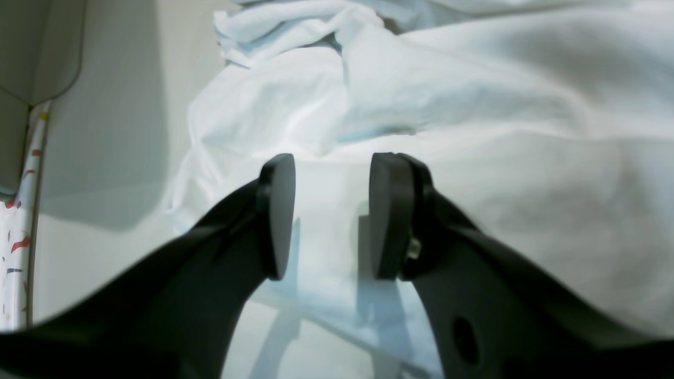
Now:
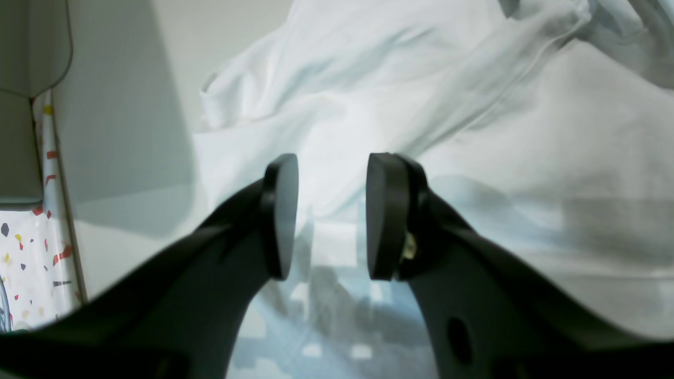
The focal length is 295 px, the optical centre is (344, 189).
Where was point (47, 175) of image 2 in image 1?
[27, 170]
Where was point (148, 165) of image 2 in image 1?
[125, 164]
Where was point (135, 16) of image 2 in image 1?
[143, 48]
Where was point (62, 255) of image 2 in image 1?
[20, 244]
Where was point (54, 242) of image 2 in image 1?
[16, 231]
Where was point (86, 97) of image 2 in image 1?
[83, 107]
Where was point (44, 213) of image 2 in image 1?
[14, 206]
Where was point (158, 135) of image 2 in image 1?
[141, 139]
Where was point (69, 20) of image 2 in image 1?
[84, 48]
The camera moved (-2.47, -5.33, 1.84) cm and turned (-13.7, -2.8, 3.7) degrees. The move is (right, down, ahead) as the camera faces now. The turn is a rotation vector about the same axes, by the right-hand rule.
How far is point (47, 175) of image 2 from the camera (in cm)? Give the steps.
Same point in image 1: (27, 170)
Lens distortion: small
Corrected for the turn = (27, 170) rotated by (13.7, 2.8, -3.7) degrees = (43, 120)
Parallax in y = 120 - 175 = -55 px
Pixels from centre = 120 - 189 = -69 px
Depth = (focal length * move down - pixels from centre * move ahead) / parallax = (295 * (-5.33) - (-69) * 1.84) / (-55) = (-1572.35 - (-126.96)) / (-55) = -1445.39 / (-55) = 26.3 cm
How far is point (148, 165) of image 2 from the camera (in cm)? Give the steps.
Same point in image 1: (125, 164)
Lens distortion: small
Corrected for the turn = (125, 164) rotated by (13.7, 2.8, -3.7) degrees = (134, 107)
Parallax in y = 107 - 165 = -58 px
Pixels from centre = 107 - 189 = -82 px
Depth = (focal length * move down - pixels from centre * move ahead) / parallax = (295 * (-5.33) - (-82) * 1.84) / (-58) = (-1572.35 - (-150.88)) / (-58) = -1421.47 / (-58) = 24.5 cm
